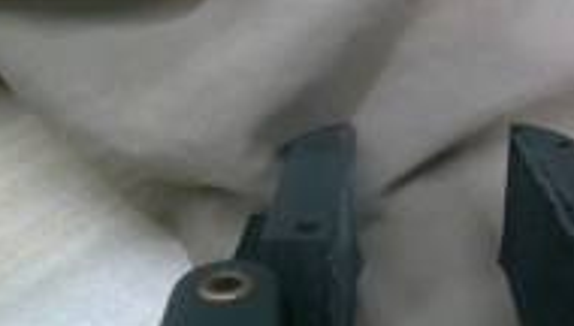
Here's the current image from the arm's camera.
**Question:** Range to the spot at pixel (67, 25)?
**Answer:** The camera is 11.7 centimetres from the spot at pixel (67, 25).

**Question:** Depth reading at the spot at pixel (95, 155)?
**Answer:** It's roughly 10.7 centimetres from the lens.

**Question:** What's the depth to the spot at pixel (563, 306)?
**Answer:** The depth is 7.6 centimetres.

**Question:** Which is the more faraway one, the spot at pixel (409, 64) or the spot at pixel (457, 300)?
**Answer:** It would be the spot at pixel (409, 64).

